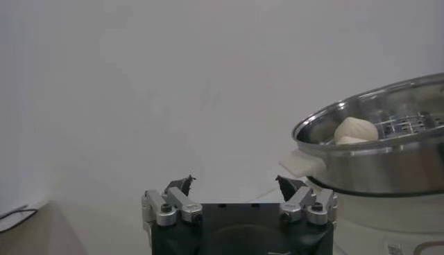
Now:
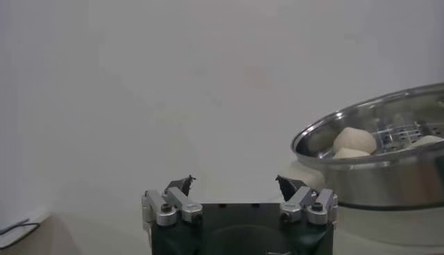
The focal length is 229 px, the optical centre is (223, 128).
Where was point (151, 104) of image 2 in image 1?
[151, 92]
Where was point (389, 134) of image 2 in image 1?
[391, 124]
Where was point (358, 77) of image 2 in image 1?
[361, 70]
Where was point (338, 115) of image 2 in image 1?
[341, 105]
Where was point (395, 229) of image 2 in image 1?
[395, 216]
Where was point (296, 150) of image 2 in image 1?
[297, 138]
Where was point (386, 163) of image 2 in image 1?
[387, 149]
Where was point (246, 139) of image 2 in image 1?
[246, 130]
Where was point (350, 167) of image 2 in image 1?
[351, 153]
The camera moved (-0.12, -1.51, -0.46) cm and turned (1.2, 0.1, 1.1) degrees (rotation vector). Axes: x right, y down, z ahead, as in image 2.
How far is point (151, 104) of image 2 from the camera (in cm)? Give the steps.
In image 1: (151, 92)
Lens distortion: small
Without the rotation = (151, 92) rotated by (-1.2, -0.1, -1.1) degrees = (150, 98)
Disparity in y = 98 - 104 = -6 px, too small to triangulate
Estimated depth ≈ 62.8 cm
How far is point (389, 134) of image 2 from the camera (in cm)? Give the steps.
In image 1: (391, 124)
Lens distortion: small
Without the rotation = (391, 124) rotated by (-1.2, -0.1, -1.1) degrees = (390, 126)
Disparity in y = 126 - 134 = -8 px, too small to triangulate
Estimated depth ≈ 44.2 cm
